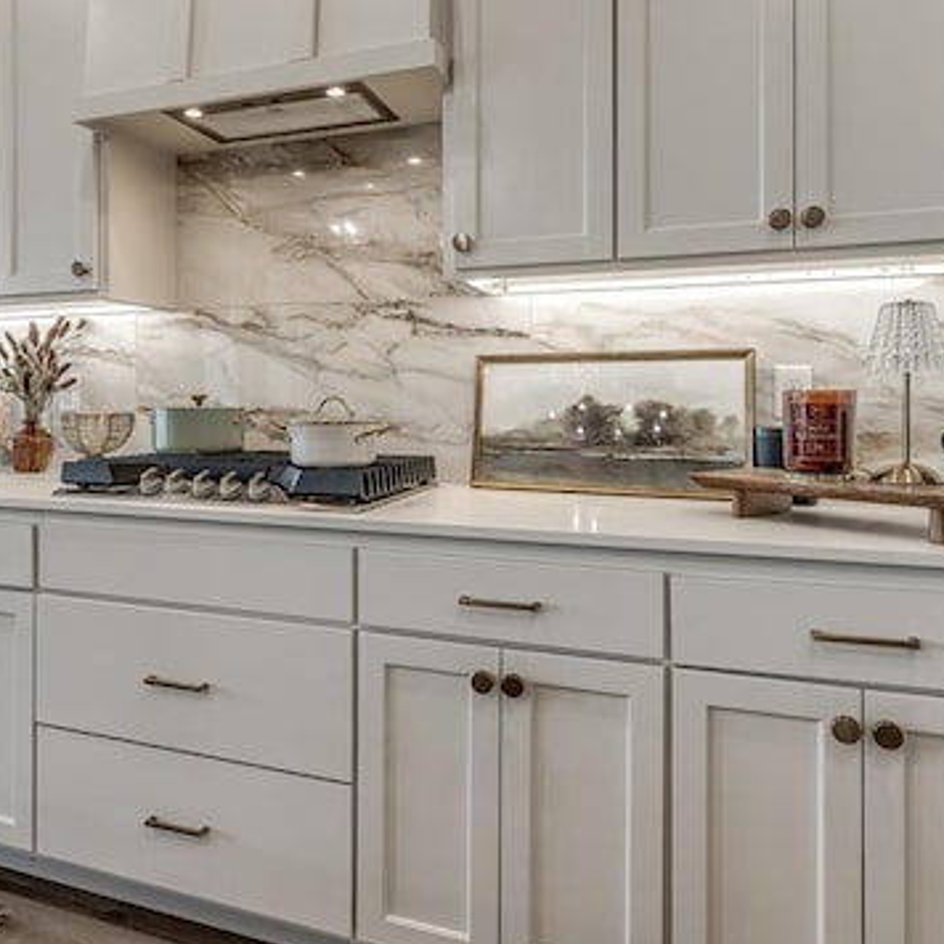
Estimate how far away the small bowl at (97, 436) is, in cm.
245.9
